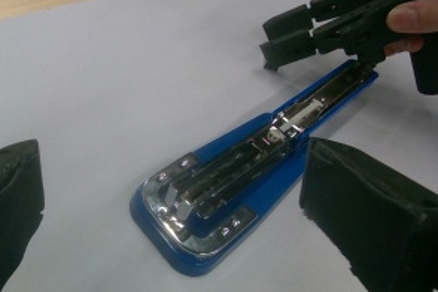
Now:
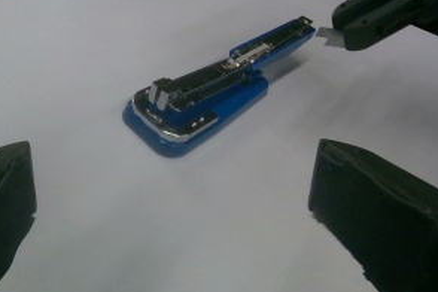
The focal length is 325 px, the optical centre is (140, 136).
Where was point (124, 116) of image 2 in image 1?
[131, 206]
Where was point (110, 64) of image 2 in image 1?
[118, 123]
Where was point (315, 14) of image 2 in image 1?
hidden
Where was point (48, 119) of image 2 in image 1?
hidden
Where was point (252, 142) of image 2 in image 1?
[300, 244]
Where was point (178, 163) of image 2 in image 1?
[200, 282]
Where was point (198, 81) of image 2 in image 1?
[232, 166]
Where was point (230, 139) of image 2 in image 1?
[270, 240]
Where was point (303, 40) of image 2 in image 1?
[362, 90]
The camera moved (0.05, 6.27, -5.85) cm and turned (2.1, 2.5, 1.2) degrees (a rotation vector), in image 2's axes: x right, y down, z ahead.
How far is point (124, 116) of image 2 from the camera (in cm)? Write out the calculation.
Match in image 1: (131, 206)
Lens distortion: small
Without the rotation = (131, 206) rotated by (-2.1, -2.5, -1.2) degrees = (118, 219)
Disparity in y = 219 - 116 = 103 px
Pixels from centre = 219 - 136 = 83 px
Depth = (focal length * move down - pixels from centre * move ahead) / disparity = (325 * 6.27 - 83 * (-5.85)) / 103 = (2037.75 - (-485.55)) / 103 = 2523.3 / 103 = 24.5 cm
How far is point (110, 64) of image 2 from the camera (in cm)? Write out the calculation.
Match in image 1: (118, 123)
Lens distortion: small
Without the rotation = (118, 123) rotated by (-2.1, -2.5, -1.2) degrees = (104, 136)
Disparity in y = 136 - 64 = 72 px
Pixels from centre = 136 - 136 = 0 px
Depth = (focal length * move down - pixels from centre * move ahead) / disparity = (325 * 6.27 - 0 * (-5.85)) / 72 = (2037.75 - 0) / 72 = 2037.75 / 72 = 28.3 cm
